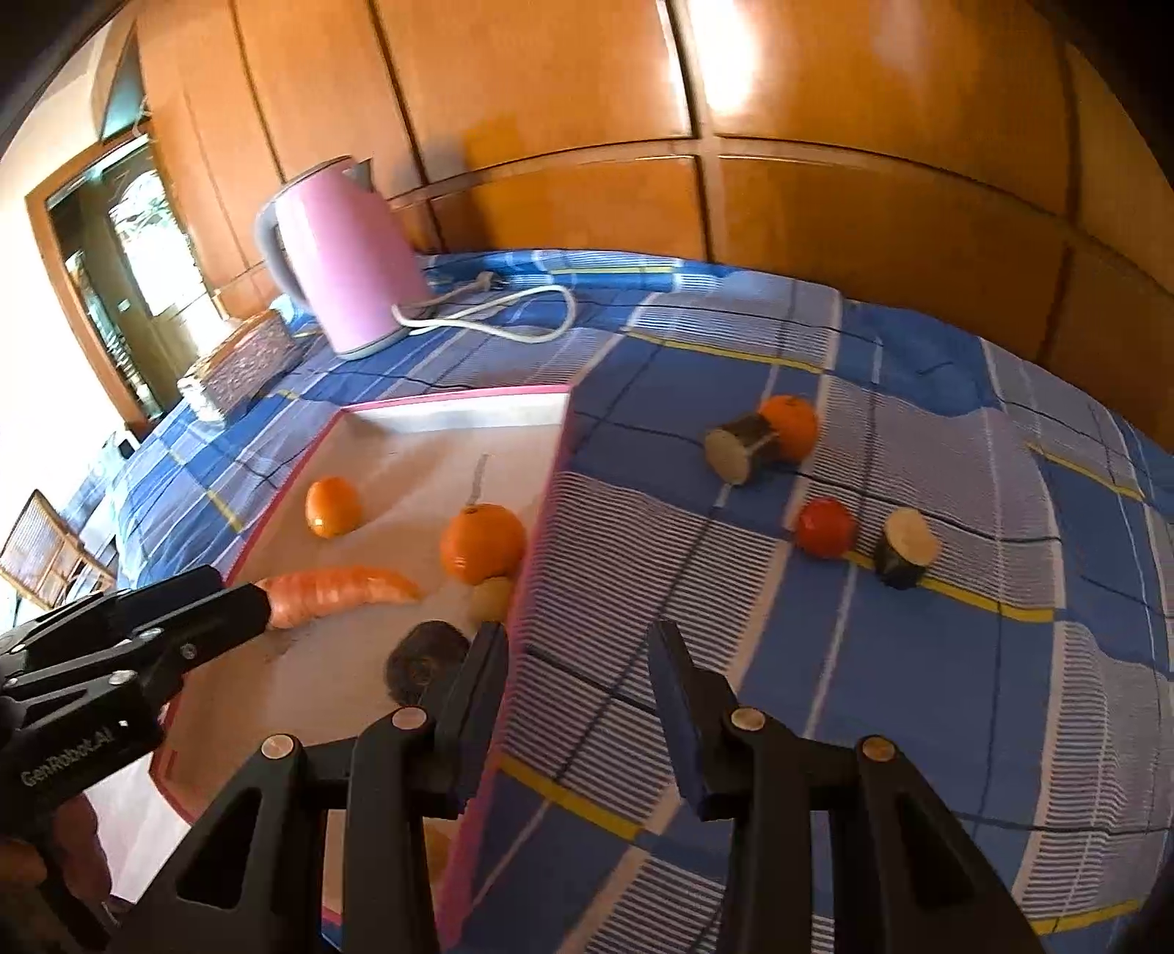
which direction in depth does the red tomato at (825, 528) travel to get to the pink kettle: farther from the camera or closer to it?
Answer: farther
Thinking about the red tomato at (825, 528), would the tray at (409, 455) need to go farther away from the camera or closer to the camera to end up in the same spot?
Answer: closer
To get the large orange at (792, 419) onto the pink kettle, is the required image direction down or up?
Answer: up
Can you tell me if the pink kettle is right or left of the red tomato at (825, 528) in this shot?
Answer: left
